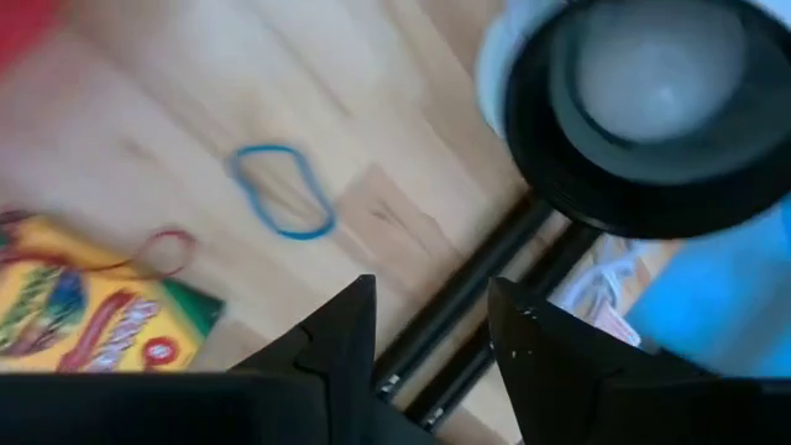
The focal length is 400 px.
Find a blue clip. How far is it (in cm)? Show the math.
Location: (282, 190)
Edges: (255, 145), (314, 238)
Size in pixels = √((314 − 255)² + (238 − 145)²) = 110 px
True size ≈ 6.6 cm
Distance from the camera = focal length × true size ÷ size in pixels = 400 × 6.6 ÷ 110 = 24.0 cm
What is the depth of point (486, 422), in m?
0.34
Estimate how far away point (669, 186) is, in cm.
17.1
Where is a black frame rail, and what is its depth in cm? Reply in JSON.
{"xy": [462, 289], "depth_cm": 29.6}
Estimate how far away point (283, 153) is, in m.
0.24
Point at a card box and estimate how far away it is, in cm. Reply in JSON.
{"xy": [87, 310], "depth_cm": 20.6}
